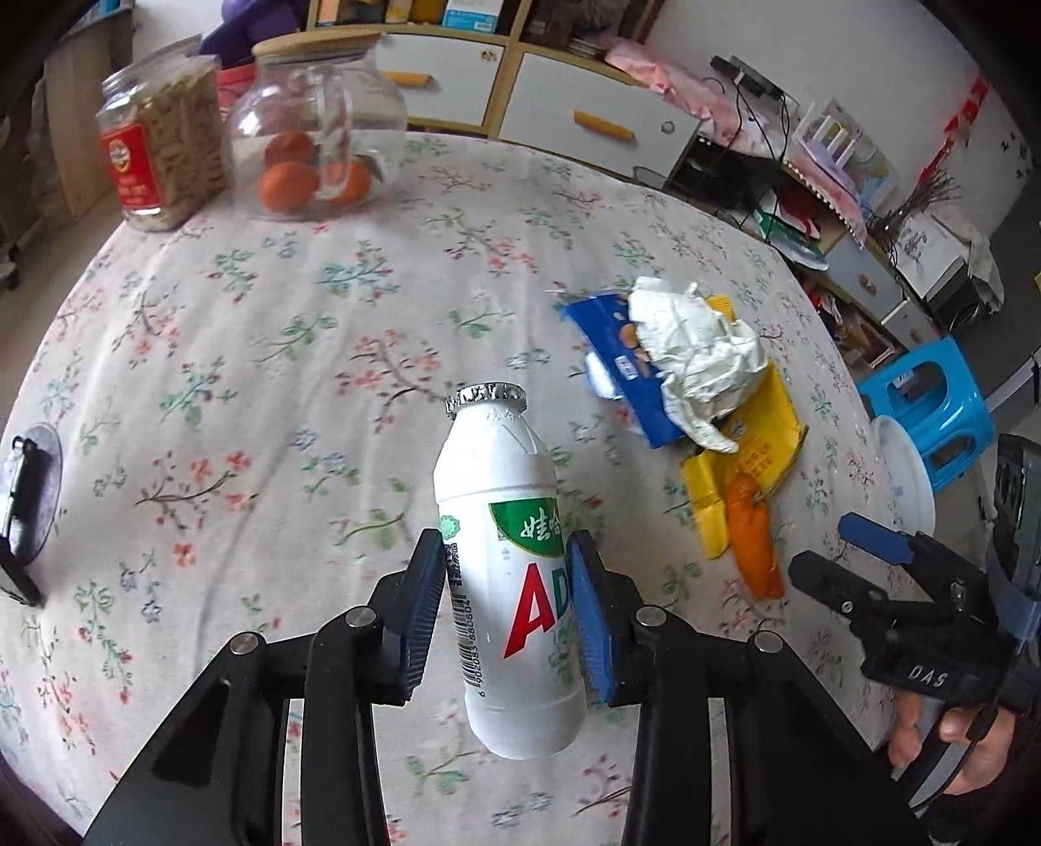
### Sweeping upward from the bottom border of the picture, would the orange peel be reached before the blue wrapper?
Yes

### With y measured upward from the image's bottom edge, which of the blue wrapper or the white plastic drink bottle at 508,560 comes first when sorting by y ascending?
The white plastic drink bottle

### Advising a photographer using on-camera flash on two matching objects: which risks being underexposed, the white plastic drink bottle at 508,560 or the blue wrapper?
The blue wrapper

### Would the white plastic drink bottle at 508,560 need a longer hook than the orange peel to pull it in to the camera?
No

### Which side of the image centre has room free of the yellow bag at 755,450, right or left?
Left

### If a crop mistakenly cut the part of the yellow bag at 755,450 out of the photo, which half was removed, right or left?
Right

